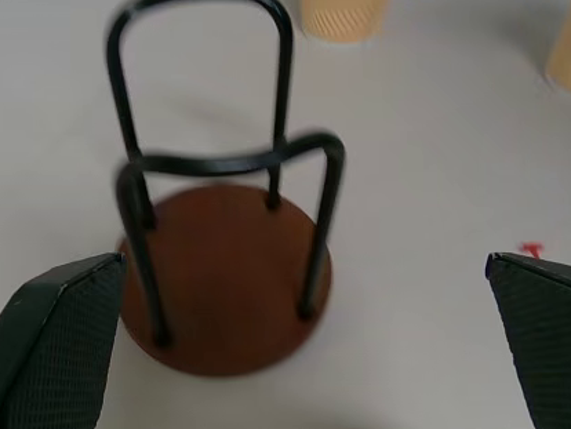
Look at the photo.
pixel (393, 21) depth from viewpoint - 404 millimetres
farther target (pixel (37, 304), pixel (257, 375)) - pixel (257, 375)
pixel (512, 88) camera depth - 368 millimetres
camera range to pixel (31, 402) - 62 millimetres
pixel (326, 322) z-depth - 254 millimetres
